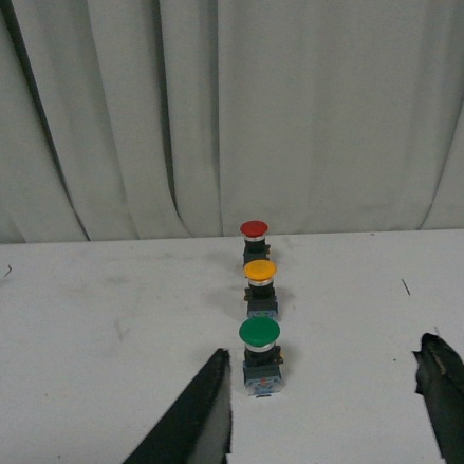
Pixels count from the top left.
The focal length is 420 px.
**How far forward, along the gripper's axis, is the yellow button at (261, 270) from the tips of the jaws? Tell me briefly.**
33.1 centimetres.

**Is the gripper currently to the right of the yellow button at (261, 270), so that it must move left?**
yep

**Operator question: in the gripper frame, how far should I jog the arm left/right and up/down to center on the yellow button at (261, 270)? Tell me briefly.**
Move the gripper 2.1 centimetres left and 18.0 centimetres down.

